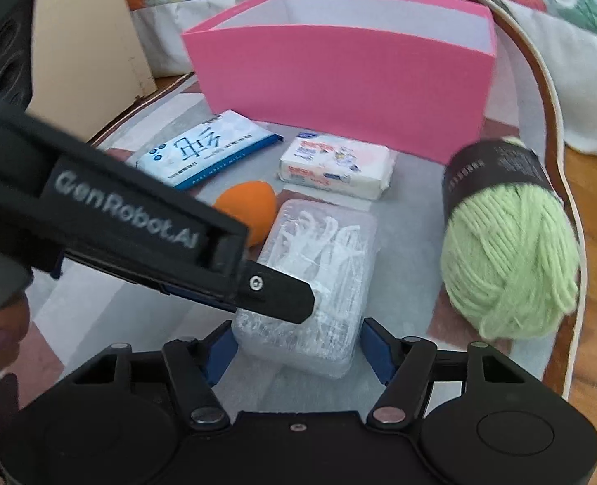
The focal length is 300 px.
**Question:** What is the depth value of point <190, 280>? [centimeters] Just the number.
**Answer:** 6.4

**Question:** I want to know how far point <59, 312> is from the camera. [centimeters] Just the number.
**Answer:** 18.8

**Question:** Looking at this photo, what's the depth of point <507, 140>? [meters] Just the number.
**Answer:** 0.143

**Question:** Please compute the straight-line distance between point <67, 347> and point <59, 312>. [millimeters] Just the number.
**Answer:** 37

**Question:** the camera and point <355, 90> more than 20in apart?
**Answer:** no

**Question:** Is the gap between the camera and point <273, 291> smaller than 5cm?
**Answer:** no

